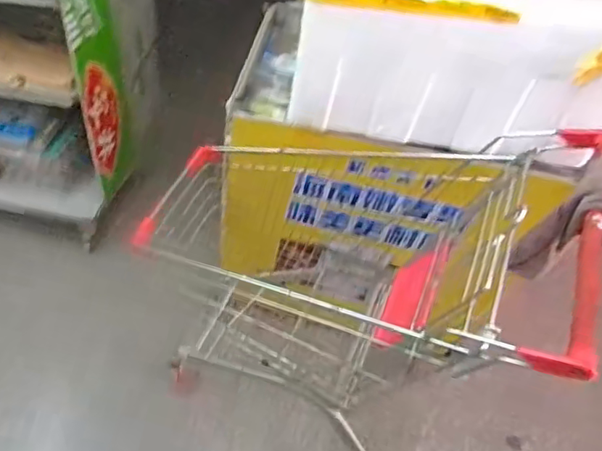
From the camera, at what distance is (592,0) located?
100.2cm

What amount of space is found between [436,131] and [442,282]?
307 millimetres

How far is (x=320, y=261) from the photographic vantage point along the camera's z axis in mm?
1436

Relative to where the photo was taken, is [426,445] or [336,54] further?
[426,445]

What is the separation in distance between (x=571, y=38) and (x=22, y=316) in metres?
1.62

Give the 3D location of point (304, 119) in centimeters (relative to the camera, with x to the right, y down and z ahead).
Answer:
(-0.5, -22.3, 118.6)

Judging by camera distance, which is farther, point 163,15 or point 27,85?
point 163,15

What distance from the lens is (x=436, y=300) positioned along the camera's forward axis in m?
1.07

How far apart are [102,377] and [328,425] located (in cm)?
69.2

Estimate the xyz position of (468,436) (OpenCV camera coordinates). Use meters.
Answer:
(0.481, 0.638, 1.662)

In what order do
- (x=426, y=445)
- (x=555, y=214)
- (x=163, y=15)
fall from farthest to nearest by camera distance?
(x=163, y=15) > (x=426, y=445) > (x=555, y=214)

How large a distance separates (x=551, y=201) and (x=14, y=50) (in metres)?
1.33

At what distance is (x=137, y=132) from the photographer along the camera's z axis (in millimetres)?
2252

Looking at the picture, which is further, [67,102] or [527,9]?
[67,102]

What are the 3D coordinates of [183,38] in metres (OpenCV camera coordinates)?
(-0.492, -0.751, 2.161)

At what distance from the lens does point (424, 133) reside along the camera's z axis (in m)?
1.17

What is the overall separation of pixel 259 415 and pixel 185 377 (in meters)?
0.24

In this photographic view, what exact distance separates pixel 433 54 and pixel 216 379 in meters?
0.99

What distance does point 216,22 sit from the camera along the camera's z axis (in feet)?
7.04

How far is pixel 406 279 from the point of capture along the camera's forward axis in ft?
3.96

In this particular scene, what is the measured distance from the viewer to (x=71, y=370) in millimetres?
1524

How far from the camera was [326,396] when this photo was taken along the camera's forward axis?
1.28m

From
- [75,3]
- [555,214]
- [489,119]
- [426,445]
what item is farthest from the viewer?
[426,445]
